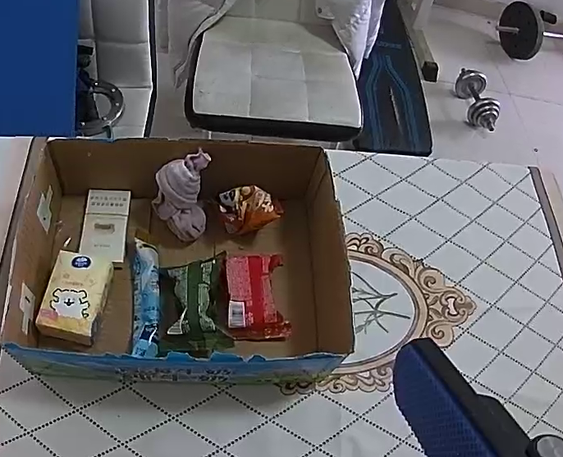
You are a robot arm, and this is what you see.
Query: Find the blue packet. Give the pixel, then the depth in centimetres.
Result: (145, 299), 54.1 centimeters
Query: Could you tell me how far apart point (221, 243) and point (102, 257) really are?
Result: 14.6 centimeters
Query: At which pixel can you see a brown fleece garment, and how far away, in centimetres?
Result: The camera can't see the brown fleece garment from here.
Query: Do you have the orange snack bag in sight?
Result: yes
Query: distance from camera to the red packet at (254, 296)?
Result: 55.3 centimeters
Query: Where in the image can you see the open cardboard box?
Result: (334, 258)
